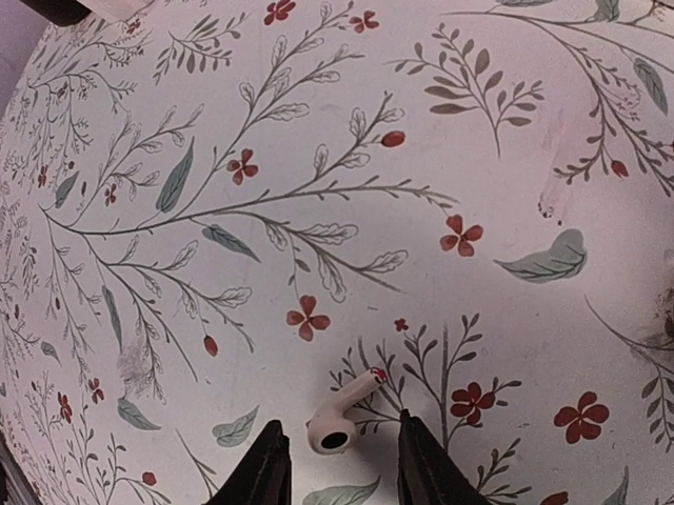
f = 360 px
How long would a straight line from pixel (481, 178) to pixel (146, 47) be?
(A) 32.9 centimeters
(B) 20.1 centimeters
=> B
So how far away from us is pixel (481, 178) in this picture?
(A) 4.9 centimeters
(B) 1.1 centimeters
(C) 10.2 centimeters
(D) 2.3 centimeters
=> C
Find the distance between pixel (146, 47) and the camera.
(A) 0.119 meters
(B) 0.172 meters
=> B
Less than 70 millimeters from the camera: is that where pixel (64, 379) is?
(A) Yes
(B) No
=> B
